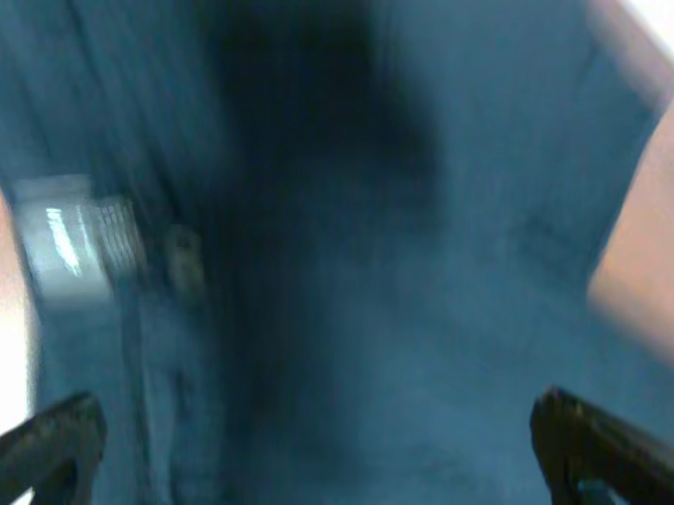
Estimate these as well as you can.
Give me the fingertip distance to the dark blue garment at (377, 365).
It's 156 millimeters.
